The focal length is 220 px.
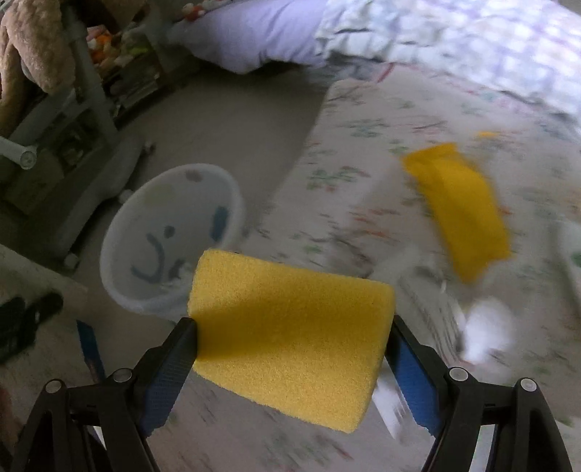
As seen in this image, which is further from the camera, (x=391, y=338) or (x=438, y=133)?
(x=438, y=133)

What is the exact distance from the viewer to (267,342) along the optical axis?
0.093 metres

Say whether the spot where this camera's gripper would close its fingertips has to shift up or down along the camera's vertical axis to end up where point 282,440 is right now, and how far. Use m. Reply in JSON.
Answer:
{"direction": "down", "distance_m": 0.120}

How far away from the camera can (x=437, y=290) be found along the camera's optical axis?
133mm

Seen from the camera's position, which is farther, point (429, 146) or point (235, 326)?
point (429, 146)

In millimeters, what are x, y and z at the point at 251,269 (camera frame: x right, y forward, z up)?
(-17, 103, -12)

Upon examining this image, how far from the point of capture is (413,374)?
0.070 metres

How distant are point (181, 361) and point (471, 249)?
0.187m

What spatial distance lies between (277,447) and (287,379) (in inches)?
4.68

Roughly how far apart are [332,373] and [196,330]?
0.064m

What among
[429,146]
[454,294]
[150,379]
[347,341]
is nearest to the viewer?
[150,379]

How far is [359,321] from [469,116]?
270mm

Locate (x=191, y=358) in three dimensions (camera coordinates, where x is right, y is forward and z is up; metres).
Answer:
(-0.045, 0.093, -0.052)

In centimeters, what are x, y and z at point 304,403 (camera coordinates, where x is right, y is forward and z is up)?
(0.6, 8.4, -6.8)

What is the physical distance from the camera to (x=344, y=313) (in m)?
0.088

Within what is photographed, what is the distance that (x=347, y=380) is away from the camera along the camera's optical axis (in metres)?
0.082

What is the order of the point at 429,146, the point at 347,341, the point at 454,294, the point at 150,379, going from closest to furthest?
1. the point at 150,379
2. the point at 347,341
3. the point at 454,294
4. the point at 429,146

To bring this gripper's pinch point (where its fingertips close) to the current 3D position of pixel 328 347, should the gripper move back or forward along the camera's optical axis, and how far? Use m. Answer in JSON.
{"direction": "back", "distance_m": 0.043}

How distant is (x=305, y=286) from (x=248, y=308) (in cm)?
2.6

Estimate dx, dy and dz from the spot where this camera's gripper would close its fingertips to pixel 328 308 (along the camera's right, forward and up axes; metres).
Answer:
(0.014, -0.039, 0.010)

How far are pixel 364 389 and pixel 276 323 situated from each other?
4.6 centimetres

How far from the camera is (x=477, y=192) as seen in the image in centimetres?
14.5

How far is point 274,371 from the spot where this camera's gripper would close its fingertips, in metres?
0.044

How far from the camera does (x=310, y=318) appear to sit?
9.1cm

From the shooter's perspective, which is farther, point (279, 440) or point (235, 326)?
point (279, 440)

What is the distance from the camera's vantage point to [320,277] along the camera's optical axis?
9.5cm

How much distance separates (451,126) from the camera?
0.188 m
